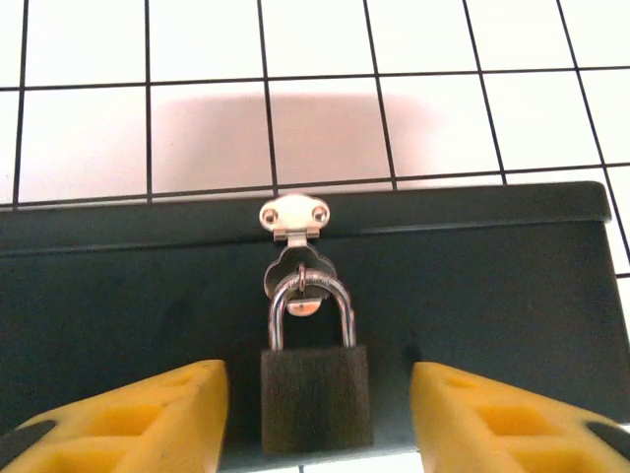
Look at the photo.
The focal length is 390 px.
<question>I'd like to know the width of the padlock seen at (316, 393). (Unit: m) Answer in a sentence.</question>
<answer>To fit around the padlock seen at (316, 393), the fingers should spread 0.025 meters.</answer>
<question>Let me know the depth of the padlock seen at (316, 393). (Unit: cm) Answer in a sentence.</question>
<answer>The padlock seen at (316, 393) is at a depth of 9.2 centimeters.</answer>
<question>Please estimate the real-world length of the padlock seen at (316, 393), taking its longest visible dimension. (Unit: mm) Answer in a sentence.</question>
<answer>Measured end to end, the padlock seen at (316, 393) is approximately 46 millimeters.</answer>
